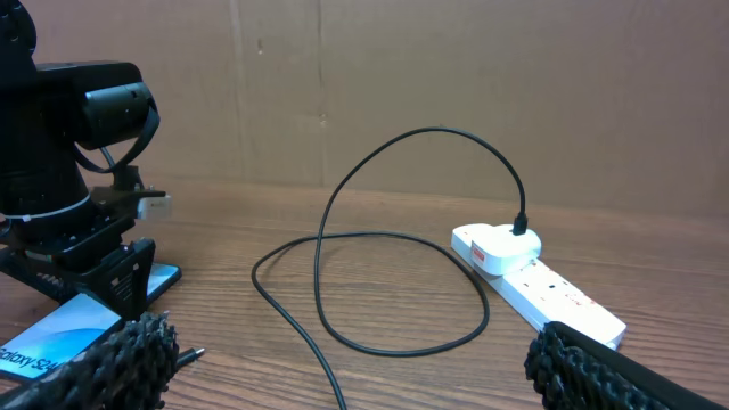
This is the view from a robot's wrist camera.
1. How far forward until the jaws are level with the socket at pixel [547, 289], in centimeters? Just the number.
22.0
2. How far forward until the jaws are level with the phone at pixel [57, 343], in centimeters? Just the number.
16.5
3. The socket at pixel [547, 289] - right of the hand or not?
Yes.
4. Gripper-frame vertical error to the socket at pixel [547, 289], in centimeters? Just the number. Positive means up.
-15.4
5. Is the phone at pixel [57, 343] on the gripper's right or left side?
left
